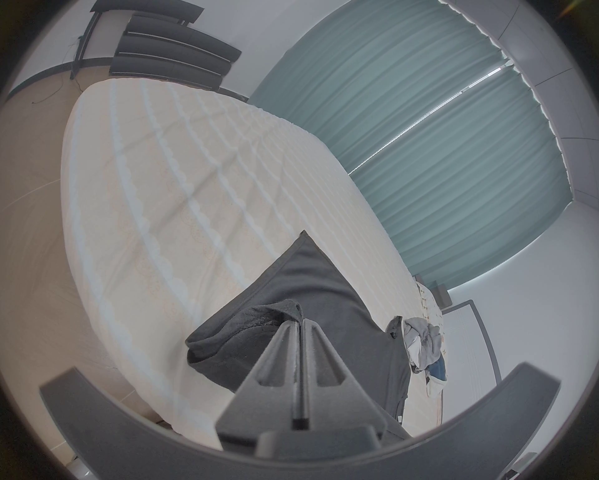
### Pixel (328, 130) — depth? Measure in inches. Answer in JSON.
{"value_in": 58.2}

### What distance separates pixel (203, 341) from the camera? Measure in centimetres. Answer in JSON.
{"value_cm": 12.3}

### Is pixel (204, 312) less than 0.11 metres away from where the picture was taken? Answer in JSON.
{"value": false}

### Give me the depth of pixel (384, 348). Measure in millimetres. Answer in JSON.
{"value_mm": 354}

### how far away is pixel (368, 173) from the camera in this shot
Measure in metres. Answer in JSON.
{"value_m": 1.457}

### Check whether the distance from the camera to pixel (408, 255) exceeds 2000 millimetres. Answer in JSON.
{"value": false}

